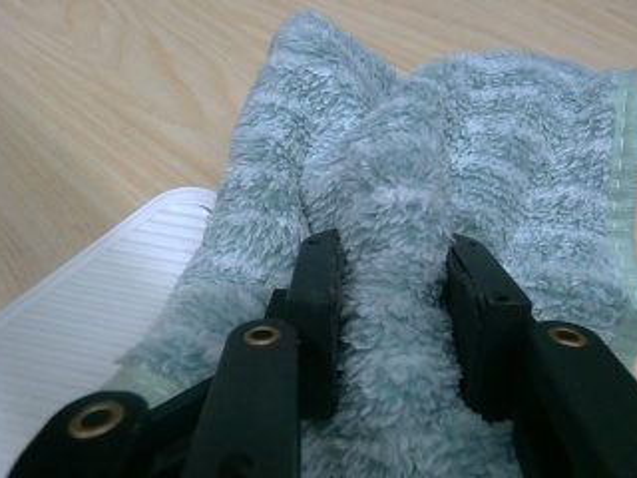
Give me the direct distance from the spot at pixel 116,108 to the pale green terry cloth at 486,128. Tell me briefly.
About 5.9 inches apart.
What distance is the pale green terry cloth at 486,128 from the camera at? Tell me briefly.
Roughly 4.0 inches from the viewpoint.
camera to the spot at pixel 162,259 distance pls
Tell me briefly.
Maybe 5.7 inches.
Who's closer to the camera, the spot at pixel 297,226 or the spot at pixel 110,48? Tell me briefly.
The spot at pixel 297,226.
